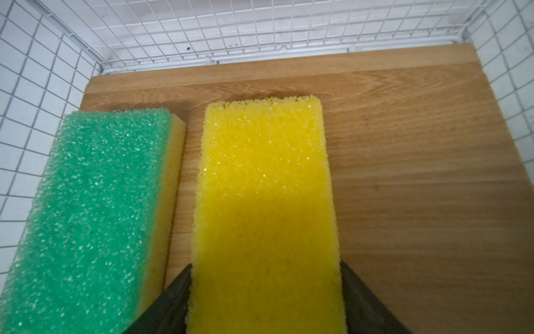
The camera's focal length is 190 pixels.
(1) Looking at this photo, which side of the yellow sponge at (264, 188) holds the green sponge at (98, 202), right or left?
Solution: left
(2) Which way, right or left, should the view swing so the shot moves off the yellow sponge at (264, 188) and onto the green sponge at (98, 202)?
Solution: left
